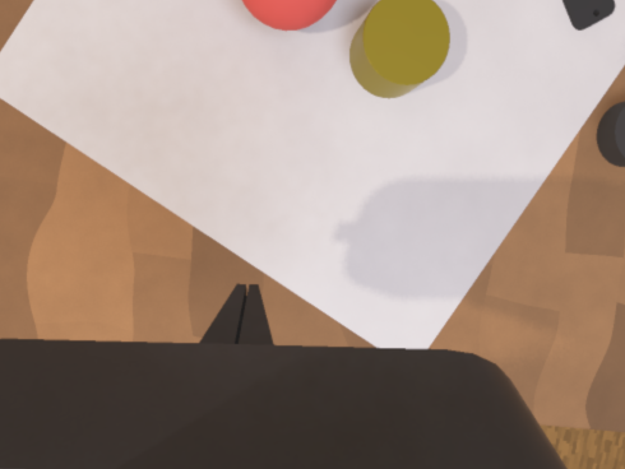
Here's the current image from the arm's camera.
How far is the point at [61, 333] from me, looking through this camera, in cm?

22.3 centimetres.

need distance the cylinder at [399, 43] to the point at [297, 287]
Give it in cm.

14.3 centimetres.

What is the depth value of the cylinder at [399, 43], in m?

0.224 metres.

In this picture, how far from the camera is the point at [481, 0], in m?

0.260 metres.

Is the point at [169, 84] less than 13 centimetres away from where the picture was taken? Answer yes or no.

No.

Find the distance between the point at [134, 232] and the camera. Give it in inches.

9.0 inches.

